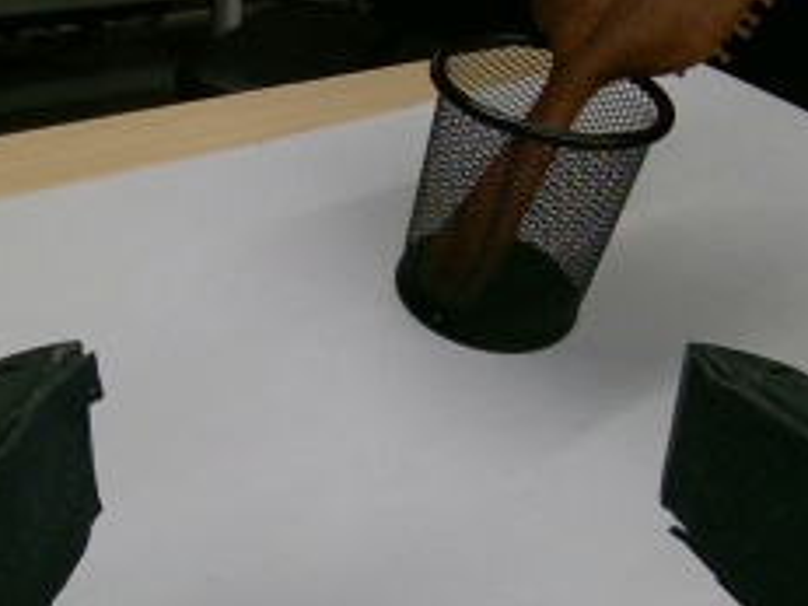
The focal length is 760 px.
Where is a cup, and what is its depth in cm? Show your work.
Location: (526, 183)
Edges: (426, 167), (611, 231)
Size in pixels = sqrt((611 - 426)**2 + (231 - 167)**2) = 196 px
Physical size ~ 7.4 cm
Distance from the camera = focal length * physical size / size in pixels = 760 * 7.4 / 196 = 28.7 cm
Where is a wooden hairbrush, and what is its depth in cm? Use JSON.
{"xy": [638, 22], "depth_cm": 27.6}
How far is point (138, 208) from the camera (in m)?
0.364
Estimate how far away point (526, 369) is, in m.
0.313
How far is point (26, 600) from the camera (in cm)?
8.2
